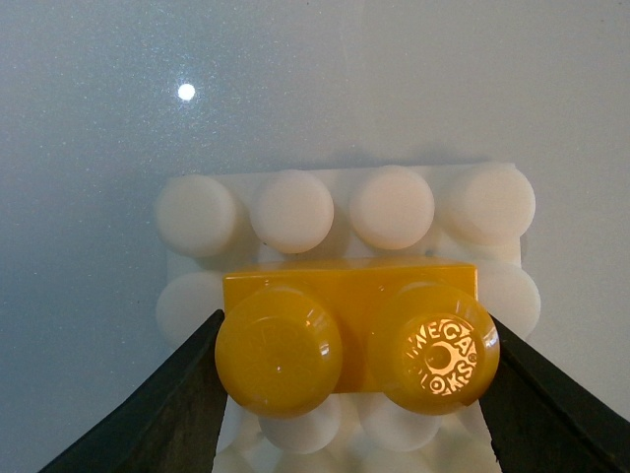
Q: What's the depth to the spot at pixel (31, 299)? (in m)
A: 0.15
Q: What is the true 3D distance from the spot at pixel (261, 135) to the spot at pixel (362, 292)? (in m)
A: 0.08
Q: I'm wondering how far the spot at pixel (342, 115) is from the spot at pixel (613, 337). (in m)
A: 0.13
Q: I'd like the distance from the camera to the spot at pixel (342, 115). (in m)
A: 0.15
Q: Quick one: the spot at pixel (362, 292) nearer the lens than the spot at pixel (613, 337)?
A: yes
Q: Say whether the spot at pixel (261, 135) is located less than 0.3 m from the camera that shot this.
A: yes
Q: Guess how far the spot at pixel (54, 36) is from the lens. (in m)
A: 0.15
